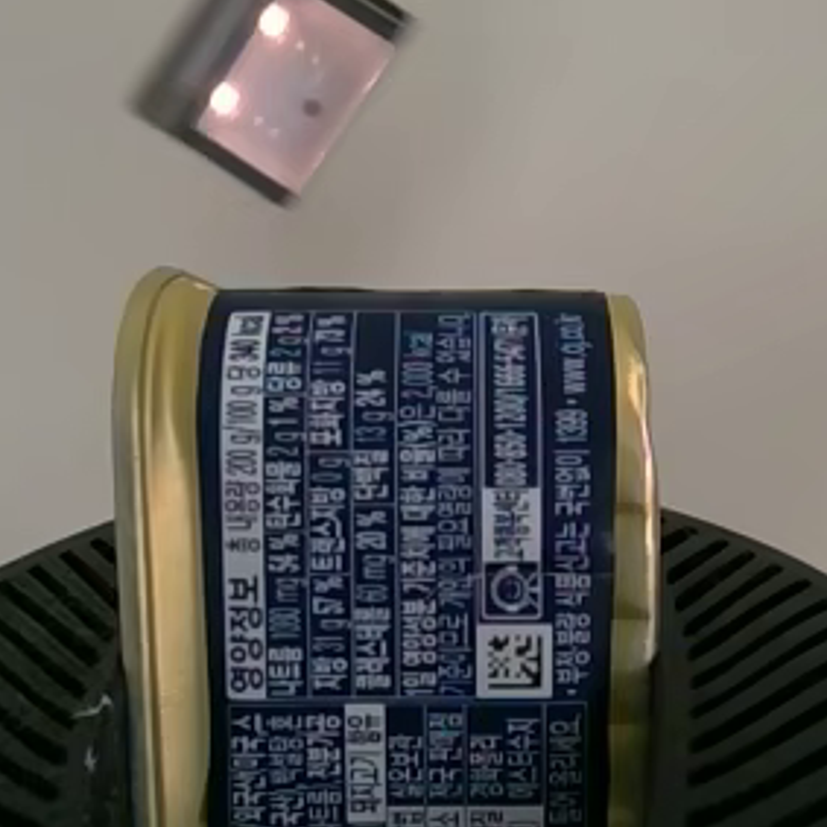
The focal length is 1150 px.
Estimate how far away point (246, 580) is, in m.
0.103
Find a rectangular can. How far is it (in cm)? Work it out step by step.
Position in the image: (387, 492)
Opposite edges: (134, 730), (645, 711)
Size in pixels = √((645 − 134)² + (730 − 711)²) = 511 px
Real size ≈ 4.6 cm
Distance = focal length × real size / size in pixels = 1150 × 4.6 / 511 = 10.4 cm
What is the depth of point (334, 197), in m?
0.311
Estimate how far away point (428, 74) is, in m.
0.310
